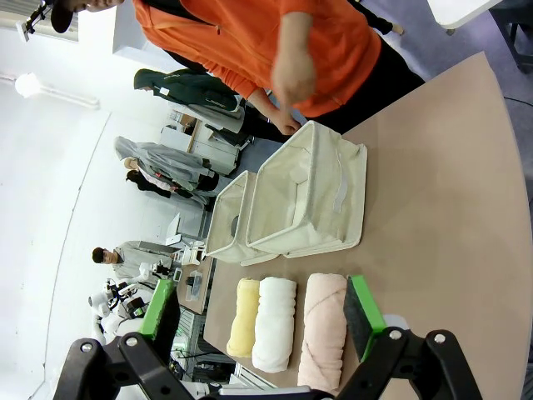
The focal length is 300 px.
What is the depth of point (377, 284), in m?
0.469
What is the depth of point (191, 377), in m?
1.863
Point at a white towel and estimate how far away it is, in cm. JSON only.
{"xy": [275, 320], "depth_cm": 61.3}
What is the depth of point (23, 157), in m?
4.260
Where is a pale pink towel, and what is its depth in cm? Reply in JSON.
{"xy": [324, 329], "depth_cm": 47.2}
